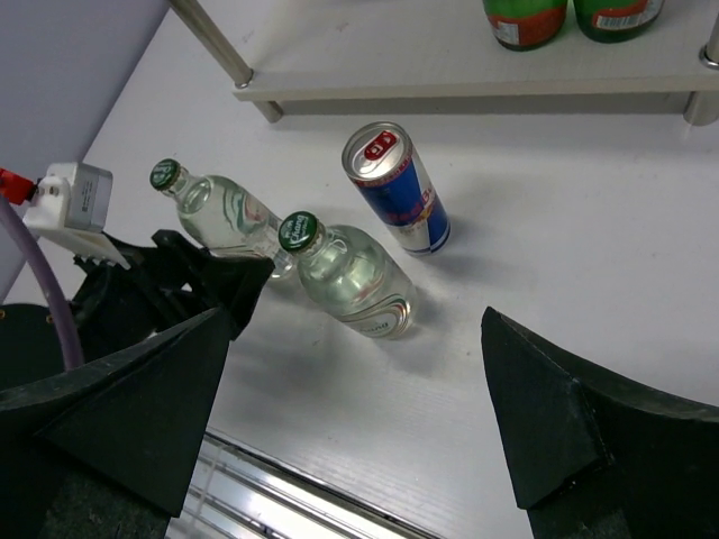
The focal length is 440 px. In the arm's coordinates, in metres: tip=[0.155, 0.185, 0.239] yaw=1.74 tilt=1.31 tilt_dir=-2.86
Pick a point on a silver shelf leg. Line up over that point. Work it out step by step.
Silver shelf leg: pixel (218, 42)
Spot straight below the gripper: (482, 400)
Error right in the image ≈ -0.218 m
Error up in the image ≈ 0.366 m
Image right, in the arm's axes = (cos(yaw), sin(yaw)) = (cos(1.74), sin(1.74)) = (-0.168, 0.986)
Image up, in the arm's axes = (-sin(yaw), cos(yaw)) = (-0.986, -0.168)
Move = error right × image right + error up × image up = -0.218 × (-0.168, 0.986) + 0.366 × (-0.986, -0.168) = (-0.324, -0.276) m
New position = tip + move = (0.155, 0.185) + (-0.324, -0.276) = (-0.169, -0.091) m
Length of the move = √((-0.324)² + (-0.276)²) = 0.426 m
Lined up before moving (within 0.02 m)? 0.426 ≥ 0.02, so no
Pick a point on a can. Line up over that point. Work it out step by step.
Can: pixel (383, 165)
Spot straight below the gripper: (482, 400)
Error right in the image ≈ -0.029 m
Error up in the image ≈ 0.145 m
Image right, in the arm's axes = (cos(yaw), sin(yaw)) = (cos(1.74), sin(1.74)) = (-0.168, 0.986)
Image up, in the arm's axes = (-sin(yaw), cos(yaw)) = (-0.986, -0.168)
Move = error right × image right + error up × image up = -0.029 × (-0.168, 0.986) + 0.145 × (-0.986, -0.168) = (-0.138, -0.053) m
New position = tip + move = (0.155, 0.185) + (-0.138, -0.053) = (0.017, 0.132) m
Length of the move = √((-0.138)² + (-0.053)²) = 0.148 m
Lined up before moving (within 0.02 m)? 0.148 ≥ 0.02, so no
